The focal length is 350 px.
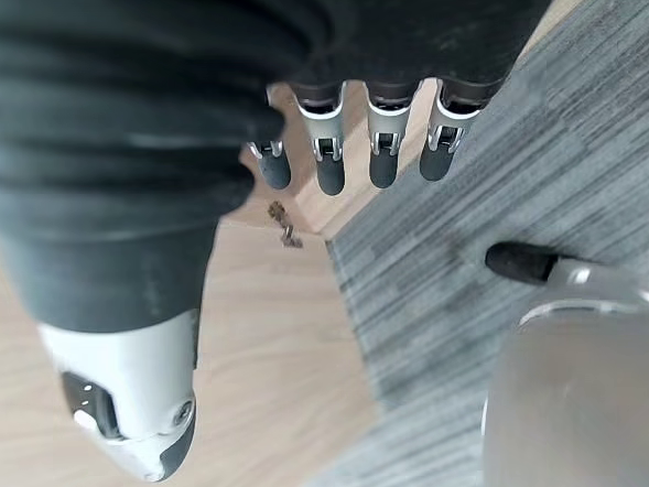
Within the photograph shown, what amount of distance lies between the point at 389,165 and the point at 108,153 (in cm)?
15.0

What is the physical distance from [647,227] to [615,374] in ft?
1.458

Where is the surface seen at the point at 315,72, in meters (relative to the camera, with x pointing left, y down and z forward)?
(0.002, -0.033, 0.069)

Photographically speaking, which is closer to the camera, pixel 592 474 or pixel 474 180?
pixel 592 474

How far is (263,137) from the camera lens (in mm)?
63

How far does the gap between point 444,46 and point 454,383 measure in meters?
0.684

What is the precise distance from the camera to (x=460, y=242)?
65.1cm

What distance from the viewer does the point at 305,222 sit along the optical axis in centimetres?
75.8

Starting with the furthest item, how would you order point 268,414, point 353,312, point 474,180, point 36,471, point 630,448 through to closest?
point 353,312
point 474,180
point 268,414
point 36,471
point 630,448

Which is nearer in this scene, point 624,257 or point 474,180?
point 624,257

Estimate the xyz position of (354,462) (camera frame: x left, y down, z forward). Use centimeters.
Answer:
(-6.6, 48.6, 74.6)

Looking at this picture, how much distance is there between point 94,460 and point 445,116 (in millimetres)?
395

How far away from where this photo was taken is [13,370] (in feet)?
0.936

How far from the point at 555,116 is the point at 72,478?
783 millimetres

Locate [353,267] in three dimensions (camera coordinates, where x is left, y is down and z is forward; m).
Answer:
(-0.063, 0.054, 0.772)

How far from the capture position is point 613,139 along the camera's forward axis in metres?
0.540

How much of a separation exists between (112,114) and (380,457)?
2.735 ft

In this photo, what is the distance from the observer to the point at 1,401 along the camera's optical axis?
0.271 m

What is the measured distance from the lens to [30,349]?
300 millimetres

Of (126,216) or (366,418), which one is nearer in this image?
(126,216)

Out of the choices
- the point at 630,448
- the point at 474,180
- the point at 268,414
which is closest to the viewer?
the point at 630,448

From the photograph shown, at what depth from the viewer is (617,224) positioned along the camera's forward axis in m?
0.530

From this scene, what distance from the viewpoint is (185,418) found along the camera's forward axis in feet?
0.251
